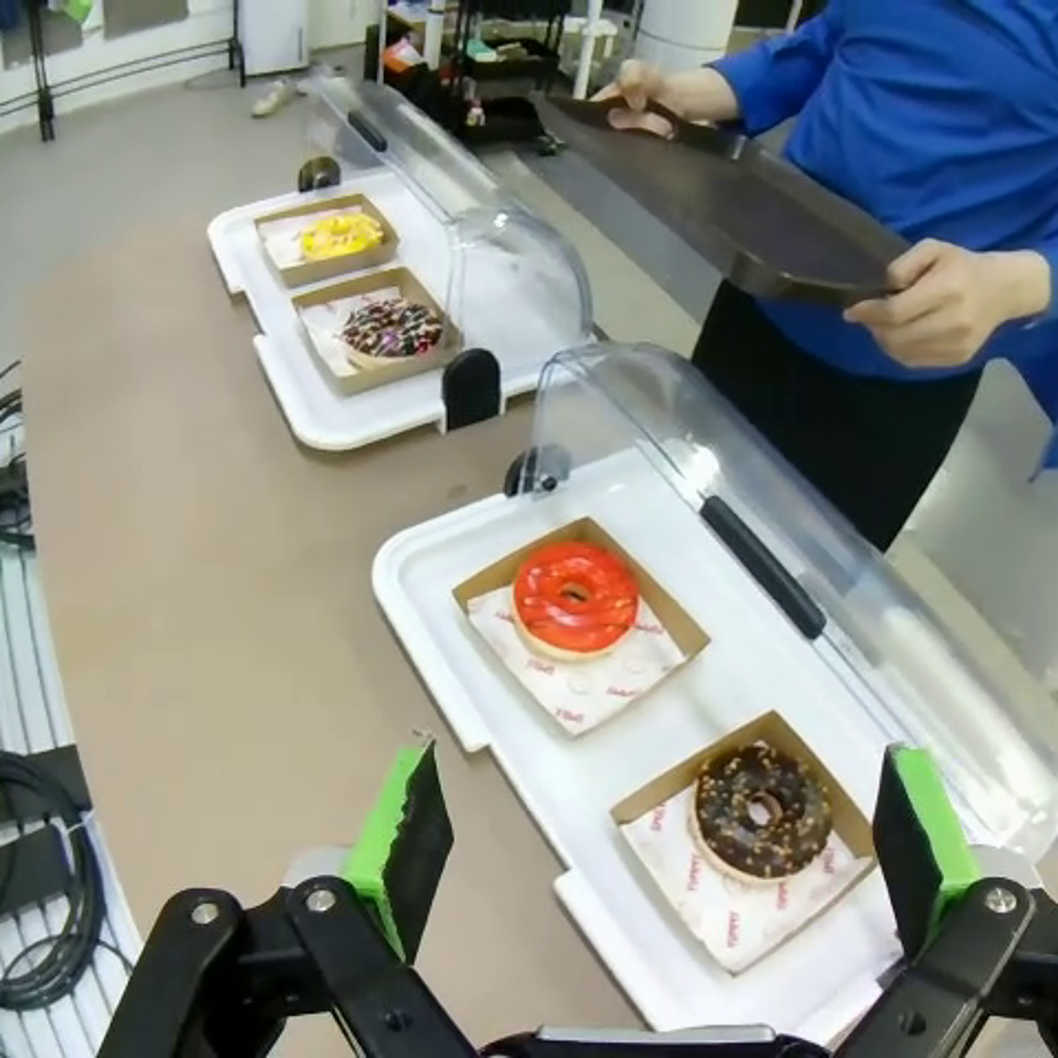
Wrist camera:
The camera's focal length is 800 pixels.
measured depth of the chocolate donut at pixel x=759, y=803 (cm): 49.7
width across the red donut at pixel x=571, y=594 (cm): 8.8
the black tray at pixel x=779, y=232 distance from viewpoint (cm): 62.6
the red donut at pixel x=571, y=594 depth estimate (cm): 58.2
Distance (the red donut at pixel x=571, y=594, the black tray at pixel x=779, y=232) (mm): 342
